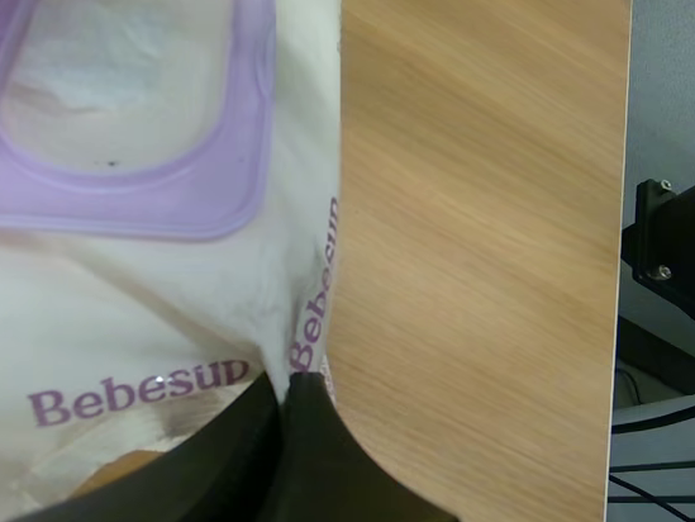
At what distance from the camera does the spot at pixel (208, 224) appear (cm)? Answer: 11.0 cm.
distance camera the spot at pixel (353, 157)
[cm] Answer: 23.7 cm.
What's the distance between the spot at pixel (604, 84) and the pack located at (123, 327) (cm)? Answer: 36.6 cm.
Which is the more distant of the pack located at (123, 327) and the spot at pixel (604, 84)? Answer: The spot at pixel (604, 84).
